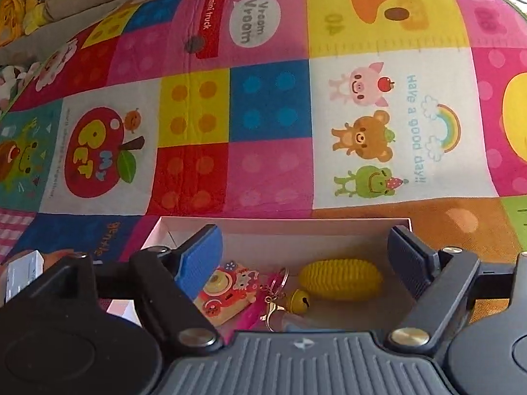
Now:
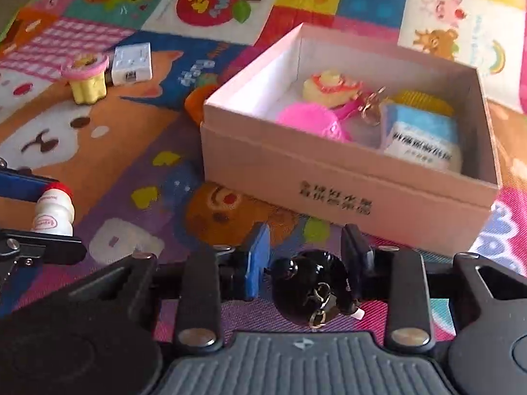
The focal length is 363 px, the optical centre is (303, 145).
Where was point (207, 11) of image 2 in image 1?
[93, 174]
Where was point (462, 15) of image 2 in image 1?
[388, 84]
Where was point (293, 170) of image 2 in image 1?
out of view
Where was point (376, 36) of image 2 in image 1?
[285, 155]
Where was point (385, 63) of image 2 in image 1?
[279, 244]
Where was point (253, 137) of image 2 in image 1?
out of view
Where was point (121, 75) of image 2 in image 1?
hidden
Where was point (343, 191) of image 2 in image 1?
out of view
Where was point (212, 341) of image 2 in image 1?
on the gripper
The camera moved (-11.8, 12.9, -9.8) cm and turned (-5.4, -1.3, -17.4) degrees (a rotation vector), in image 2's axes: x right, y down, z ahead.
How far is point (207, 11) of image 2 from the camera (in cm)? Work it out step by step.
Match in image 1: (93, 174)
Lens distortion: too large to triangulate
Depth ≈ 54.0 cm
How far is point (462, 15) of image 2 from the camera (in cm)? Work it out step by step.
Match in image 1: (388, 84)
Lens distortion: too large to triangulate
Depth ≈ 50.1 cm
